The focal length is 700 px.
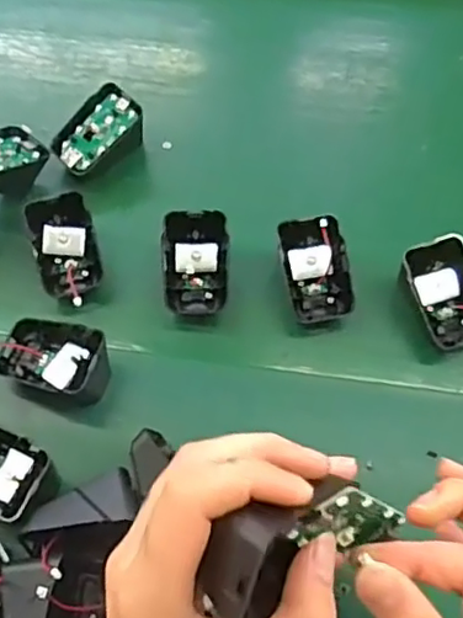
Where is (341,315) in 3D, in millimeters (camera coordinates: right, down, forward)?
(74, 4, 475)

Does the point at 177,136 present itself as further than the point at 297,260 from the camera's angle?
Yes

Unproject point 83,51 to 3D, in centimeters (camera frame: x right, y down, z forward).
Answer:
(-12.7, -22.1, 58.9)

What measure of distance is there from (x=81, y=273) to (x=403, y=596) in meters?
0.307

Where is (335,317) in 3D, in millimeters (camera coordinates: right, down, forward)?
(69, 5, 472)

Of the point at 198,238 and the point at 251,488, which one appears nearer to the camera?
the point at 251,488

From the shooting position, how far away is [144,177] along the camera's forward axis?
537mm

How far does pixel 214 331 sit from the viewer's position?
481 millimetres

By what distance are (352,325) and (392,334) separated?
0.027 metres

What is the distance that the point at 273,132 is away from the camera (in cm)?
55.8

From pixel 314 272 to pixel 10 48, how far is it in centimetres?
33.6

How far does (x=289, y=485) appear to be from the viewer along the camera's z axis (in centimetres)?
23.2

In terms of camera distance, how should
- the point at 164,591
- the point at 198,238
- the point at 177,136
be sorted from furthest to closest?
the point at 177,136, the point at 198,238, the point at 164,591

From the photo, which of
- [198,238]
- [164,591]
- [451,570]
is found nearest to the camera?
[164,591]

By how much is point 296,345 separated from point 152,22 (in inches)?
12.76

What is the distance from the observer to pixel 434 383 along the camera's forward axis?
0.462 metres

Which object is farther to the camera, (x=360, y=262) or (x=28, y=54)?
(x=28, y=54)

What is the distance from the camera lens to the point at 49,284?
1.548 ft

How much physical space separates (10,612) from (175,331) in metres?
0.201

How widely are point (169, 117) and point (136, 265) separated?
0.440ft

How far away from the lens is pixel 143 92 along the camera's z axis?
22.34 inches

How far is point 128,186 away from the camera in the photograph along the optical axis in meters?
0.533

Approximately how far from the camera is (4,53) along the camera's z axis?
1.917 ft
